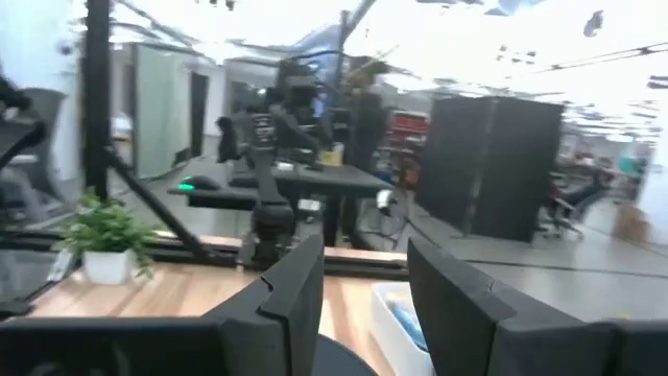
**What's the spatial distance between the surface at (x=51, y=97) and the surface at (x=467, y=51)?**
4.593 metres.

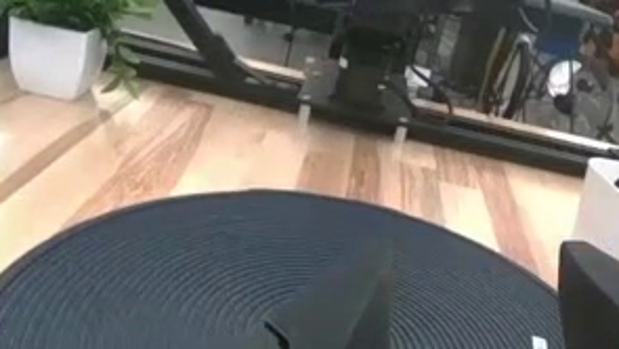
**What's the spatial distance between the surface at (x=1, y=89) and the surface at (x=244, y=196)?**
0.278 metres.

